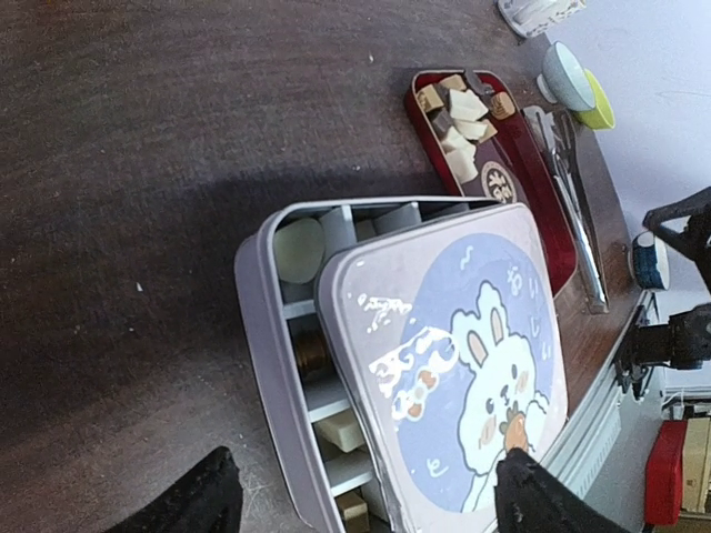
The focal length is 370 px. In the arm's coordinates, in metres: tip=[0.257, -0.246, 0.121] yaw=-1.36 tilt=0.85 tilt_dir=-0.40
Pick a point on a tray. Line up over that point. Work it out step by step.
Tray: pixel (512, 147)
Spot straight below the gripper: (253, 417)
Gap right in the picture ≈ 0.256 m
Gap up in the picture ≈ 0.258 m
Picture right, in the arm's axes = (cos(yaw), sin(yaw)) = (cos(-1.36), sin(-1.36)) = (0.209, -0.978)
Picture up, in the arm's axes = (-sin(yaw), cos(yaw)) = (0.978, 0.209)
Move = gap right * picture right + gap up * picture up = 0.256 * (0.209, -0.978) + 0.258 * (0.978, 0.209) = (0.306, -0.196) m
Target = tip + move = (0.257, -0.246) + (0.306, -0.196) = (0.563, -0.442) m
Distance to move = sqrt(0.306^2 + (-0.196)^2) = 0.363 m
Lined up already (within 0.02 m)? 0.363 >= 0.02, so no
